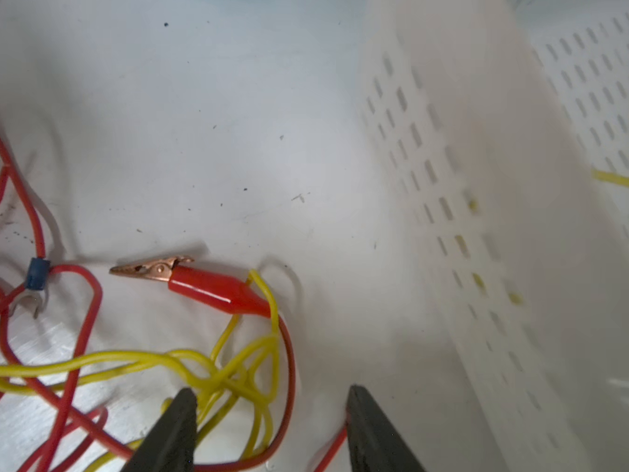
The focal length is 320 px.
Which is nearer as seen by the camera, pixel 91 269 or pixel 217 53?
pixel 91 269

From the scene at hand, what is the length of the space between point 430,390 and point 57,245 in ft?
0.563

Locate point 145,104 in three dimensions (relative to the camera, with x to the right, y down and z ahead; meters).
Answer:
(-0.077, -0.056, 0.133)

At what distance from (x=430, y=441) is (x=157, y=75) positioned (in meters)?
0.196

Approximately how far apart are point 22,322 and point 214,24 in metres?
0.149

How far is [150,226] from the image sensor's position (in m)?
0.128

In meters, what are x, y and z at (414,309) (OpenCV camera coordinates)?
(0.044, 0.031, 0.153)

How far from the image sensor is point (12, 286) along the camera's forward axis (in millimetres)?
112

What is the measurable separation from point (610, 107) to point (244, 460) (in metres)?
0.241

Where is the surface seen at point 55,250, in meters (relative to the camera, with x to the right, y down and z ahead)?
(-0.108, 0.006, 0.118)

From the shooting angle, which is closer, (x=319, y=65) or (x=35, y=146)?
(x=35, y=146)

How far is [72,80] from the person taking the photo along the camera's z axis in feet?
0.412

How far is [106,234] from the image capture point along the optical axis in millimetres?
123

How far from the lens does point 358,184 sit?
0.153 meters

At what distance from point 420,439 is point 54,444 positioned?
0.146m

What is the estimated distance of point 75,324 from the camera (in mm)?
117

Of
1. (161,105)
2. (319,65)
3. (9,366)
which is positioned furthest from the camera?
(319,65)

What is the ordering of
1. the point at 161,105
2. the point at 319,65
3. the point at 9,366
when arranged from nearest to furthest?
the point at 9,366 → the point at 161,105 → the point at 319,65

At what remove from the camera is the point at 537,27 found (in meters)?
0.177

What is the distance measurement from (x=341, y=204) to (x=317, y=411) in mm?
86

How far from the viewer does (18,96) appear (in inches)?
4.70

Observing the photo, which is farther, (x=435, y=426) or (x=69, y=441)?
(x=435, y=426)

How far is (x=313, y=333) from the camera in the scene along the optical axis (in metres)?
0.141
